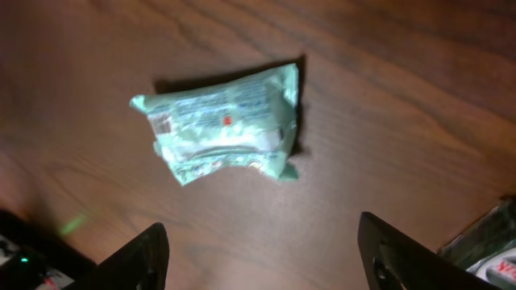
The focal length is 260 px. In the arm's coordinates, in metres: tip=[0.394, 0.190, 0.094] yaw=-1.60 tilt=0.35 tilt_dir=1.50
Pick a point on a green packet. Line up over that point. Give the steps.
Green packet: at (224, 126)
Spot straight below the gripper: (307, 137)
Error right in the image: about -0.048 m
Error up in the image: about 0.013 m
Image right, in the arm's axes = (cos(yaw), sin(yaw)) = (cos(-1.60), sin(-1.60)) = (-0.029, -1.000)
Image up, in the arm's axes = (-sin(yaw), cos(yaw)) = (1.000, -0.029)
Move = error right * image right + error up * image up = -0.048 * (-0.029, -1.000) + 0.013 * (1.000, -0.029) = (0.014, 0.048) m
New position = tip + move = (0.394, 0.190) + (0.014, 0.048) = (0.408, 0.238) m
Distance to move = sqrt(0.014^2 + 0.048^2) = 0.050 m
Lined up before the move (within 0.02 m)? 0.050 >= 0.02, so no
